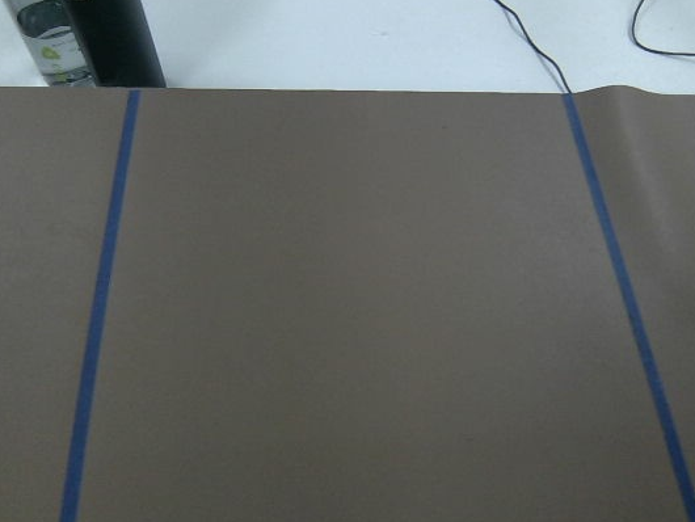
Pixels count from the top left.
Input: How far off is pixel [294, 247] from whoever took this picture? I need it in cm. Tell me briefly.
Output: The camera is separated from pixel [294, 247] by 47.5 centimeters.
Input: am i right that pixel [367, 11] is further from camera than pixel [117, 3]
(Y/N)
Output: Y.
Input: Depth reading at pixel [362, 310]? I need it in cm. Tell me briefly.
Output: Pixel [362, 310] lies at roughly 45.3 centimeters from the camera.
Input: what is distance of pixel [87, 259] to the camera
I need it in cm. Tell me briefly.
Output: In camera coordinates, pixel [87, 259] has a depth of 46.2 centimeters.
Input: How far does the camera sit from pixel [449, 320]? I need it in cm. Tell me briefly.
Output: The estimated depth of pixel [449, 320] from the camera is 45.2 centimeters.
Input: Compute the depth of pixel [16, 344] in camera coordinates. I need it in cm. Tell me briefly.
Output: Pixel [16, 344] appears at a camera distance of 42.8 centimeters.
